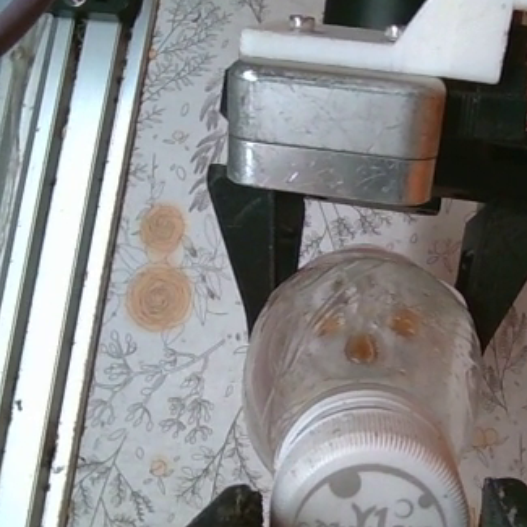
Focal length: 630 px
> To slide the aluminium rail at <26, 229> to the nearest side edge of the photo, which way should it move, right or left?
left
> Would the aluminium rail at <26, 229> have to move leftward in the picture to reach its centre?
no
